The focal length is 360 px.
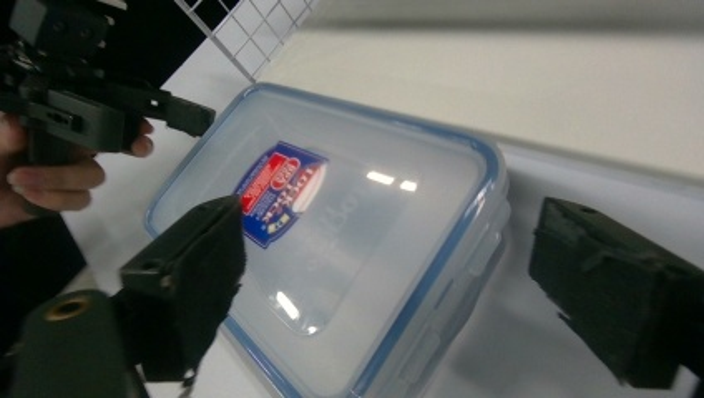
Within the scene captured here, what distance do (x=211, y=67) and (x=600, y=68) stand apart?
0.430 meters

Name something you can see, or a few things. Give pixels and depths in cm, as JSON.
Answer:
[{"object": "container", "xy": [366, 249], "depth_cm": 14.7}]

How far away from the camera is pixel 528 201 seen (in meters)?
0.187

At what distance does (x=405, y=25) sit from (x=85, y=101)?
0.232 m

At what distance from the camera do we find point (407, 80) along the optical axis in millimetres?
259

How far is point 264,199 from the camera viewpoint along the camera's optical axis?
7.32 inches

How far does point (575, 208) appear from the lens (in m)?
0.084

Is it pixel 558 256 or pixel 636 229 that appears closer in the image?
pixel 558 256

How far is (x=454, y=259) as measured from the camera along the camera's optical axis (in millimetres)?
130

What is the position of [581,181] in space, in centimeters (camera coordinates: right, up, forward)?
(11.6, 0.9, 18.0)

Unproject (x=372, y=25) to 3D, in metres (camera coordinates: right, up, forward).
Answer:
(0.020, 0.154, 0.318)

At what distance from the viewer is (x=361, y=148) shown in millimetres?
174

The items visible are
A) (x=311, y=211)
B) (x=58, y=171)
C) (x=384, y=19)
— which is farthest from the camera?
(x=384, y=19)

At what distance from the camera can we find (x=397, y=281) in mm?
135

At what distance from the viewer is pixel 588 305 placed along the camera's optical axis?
0.076 metres

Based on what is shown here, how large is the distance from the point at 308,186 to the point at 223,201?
0.089 m

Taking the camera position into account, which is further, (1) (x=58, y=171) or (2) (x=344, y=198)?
(1) (x=58, y=171)

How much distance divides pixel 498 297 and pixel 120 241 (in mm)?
356
